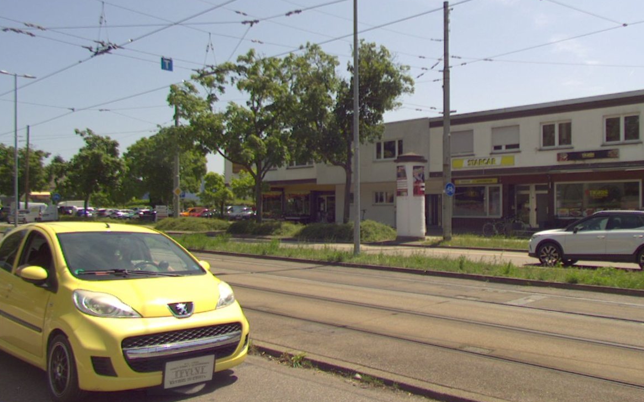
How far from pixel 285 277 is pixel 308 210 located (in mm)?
32000

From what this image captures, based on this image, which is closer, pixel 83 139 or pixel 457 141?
pixel 457 141

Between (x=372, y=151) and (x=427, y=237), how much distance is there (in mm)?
9610

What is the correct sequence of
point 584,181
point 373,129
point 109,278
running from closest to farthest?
point 109,278 < point 584,181 < point 373,129

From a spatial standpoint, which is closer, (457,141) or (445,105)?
(445,105)

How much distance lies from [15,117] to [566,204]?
116 feet

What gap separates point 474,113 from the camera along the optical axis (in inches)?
1229

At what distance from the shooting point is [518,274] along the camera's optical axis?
37.6 feet

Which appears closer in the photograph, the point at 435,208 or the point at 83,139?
the point at 435,208

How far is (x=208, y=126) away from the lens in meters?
33.8

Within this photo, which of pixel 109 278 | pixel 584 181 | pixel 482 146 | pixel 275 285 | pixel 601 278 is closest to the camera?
pixel 109 278

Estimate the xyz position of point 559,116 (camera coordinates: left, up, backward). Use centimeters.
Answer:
(-1230, 426, -2764)

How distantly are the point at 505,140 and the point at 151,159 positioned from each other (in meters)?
37.3

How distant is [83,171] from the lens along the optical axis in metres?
53.5

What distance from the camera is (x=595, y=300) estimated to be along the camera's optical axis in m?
9.18

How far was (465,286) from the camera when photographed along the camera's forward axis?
431 inches

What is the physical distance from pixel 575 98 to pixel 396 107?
380 inches

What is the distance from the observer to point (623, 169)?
2689cm

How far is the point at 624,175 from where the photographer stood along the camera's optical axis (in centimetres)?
2719

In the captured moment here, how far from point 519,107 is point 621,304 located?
72.7ft

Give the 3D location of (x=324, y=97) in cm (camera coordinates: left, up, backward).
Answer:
(-16, 529, -2889)

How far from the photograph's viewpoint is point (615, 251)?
1354cm

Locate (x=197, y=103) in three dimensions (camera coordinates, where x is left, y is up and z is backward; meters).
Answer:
(7.71, 5.97, -35.20)
